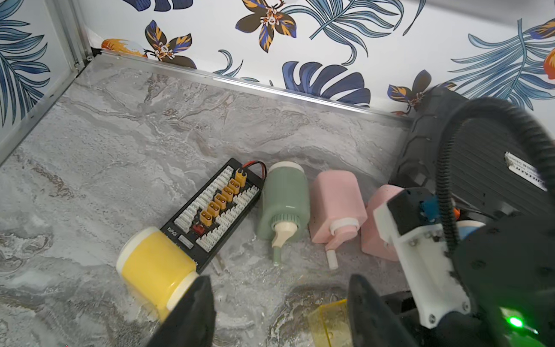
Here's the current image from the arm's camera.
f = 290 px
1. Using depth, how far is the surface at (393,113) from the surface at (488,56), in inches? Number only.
7.8
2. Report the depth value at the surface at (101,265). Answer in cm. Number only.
34.5
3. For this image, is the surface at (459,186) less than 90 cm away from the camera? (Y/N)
Y.
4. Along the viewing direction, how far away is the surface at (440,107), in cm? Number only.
51.0
